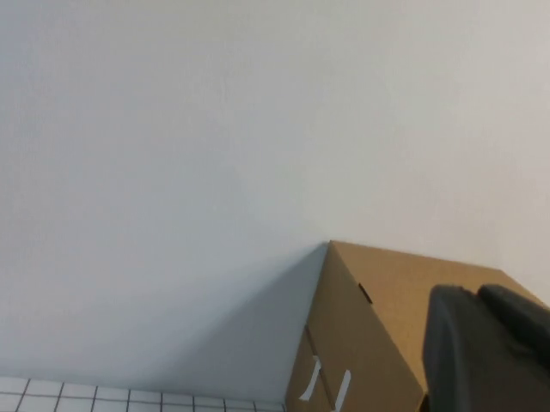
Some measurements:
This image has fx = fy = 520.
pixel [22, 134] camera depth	626 millimetres
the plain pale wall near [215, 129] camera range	648 millimetres
